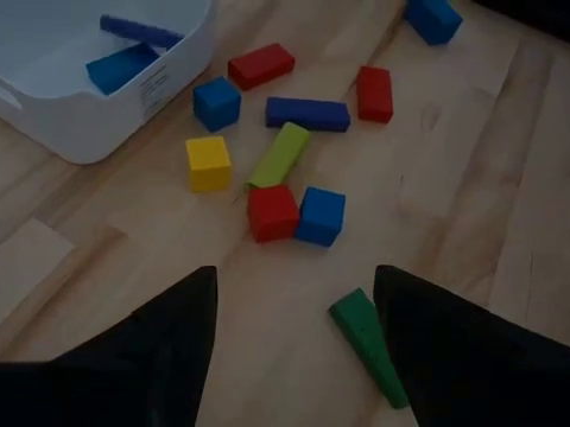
Operator: How far into the scene is pixel (107, 126), counting from the camera? I need it in mm.
Robot: 279 millimeters.
Operator: What's the distance to pixel (377, 387) from the camera position? I need it in mm.
Robot: 253 millimeters.
Operator: Give the depth of pixel (1, 357) relative to the camera. I need it in mm.
Robot: 222 millimeters.
Operator: Now find how far pixel (107, 126) is from pixel (33, 52). I need it in mm.
Robot: 136 millimeters.
Operator: Find the distance between pixel (33, 52) and the camera. I need it in mm.
Robot: 334 millimeters.
Operator: Estimate the camera's range to pixel (410, 306). I need it in mm.
Robot: 86 millimeters.
Operator: Is distance camera to pixel (428, 109) smaller than 600 millimeters? Reply YES or NO.
Robot: YES.
